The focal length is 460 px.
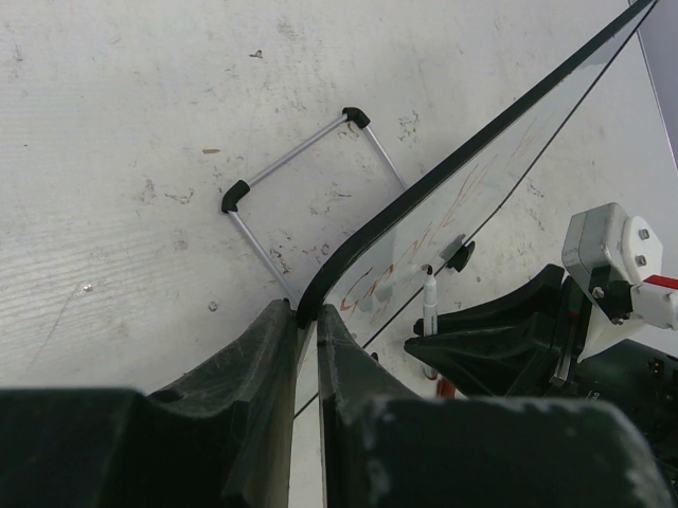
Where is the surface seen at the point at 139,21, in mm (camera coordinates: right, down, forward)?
(-138, -160, 310)

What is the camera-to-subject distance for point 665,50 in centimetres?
75.3

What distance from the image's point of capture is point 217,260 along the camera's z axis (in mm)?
313

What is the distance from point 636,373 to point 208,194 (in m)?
0.289

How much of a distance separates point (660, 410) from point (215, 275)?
0.278m

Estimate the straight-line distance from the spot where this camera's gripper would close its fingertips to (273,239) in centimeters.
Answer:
19.5

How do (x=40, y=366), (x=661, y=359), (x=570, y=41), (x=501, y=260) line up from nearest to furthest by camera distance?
(x=40, y=366) < (x=661, y=359) < (x=501, y=260) < (x=570, y=41)

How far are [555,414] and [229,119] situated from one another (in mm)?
335

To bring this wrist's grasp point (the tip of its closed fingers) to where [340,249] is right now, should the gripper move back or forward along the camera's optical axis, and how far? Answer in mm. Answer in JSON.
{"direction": "back", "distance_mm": 19}

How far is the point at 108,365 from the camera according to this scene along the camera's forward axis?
0.266 m

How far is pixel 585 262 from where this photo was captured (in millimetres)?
229

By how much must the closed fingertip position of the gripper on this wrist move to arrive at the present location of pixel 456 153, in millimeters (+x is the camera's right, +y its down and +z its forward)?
(50, -52, 7)

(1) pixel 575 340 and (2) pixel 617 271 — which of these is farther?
(1) pixel 575 340

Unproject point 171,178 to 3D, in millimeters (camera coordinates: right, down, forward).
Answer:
(-113, -51, 305)

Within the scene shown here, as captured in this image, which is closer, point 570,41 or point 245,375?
point 245,375

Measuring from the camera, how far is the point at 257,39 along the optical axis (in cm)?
35.9

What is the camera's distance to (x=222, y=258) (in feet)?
1.034

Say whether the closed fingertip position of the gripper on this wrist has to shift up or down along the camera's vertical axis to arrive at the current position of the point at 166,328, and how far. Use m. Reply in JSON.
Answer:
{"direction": "down", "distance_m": 0.029}

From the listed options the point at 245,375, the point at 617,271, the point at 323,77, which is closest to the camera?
the point at 245,375

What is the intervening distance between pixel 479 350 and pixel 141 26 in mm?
318

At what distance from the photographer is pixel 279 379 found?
102 mm

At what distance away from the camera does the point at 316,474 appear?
326 mm

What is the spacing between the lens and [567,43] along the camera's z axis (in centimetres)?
60.4

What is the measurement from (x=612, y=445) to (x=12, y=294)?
294mm

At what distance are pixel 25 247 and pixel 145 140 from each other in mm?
99

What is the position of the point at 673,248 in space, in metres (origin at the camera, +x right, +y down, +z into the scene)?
(0.480, -0.008, 0.672)
